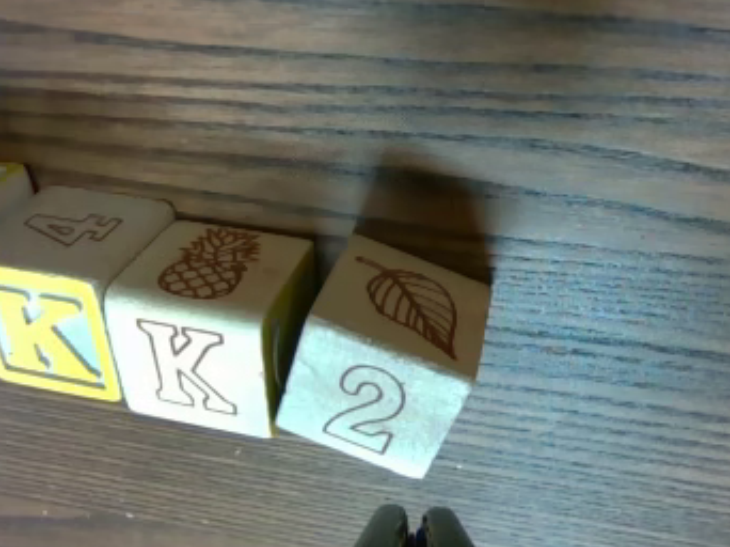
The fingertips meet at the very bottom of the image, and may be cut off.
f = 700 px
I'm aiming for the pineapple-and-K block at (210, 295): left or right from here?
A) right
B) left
B) left
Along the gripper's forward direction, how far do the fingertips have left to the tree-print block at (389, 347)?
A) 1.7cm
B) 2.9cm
B) 2.9cm
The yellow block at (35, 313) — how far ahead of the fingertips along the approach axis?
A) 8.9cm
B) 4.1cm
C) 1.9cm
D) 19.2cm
B) 4.1cm
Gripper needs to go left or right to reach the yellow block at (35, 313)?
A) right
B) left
B) left
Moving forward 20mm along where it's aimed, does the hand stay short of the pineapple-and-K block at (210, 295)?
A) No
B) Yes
B) Yes
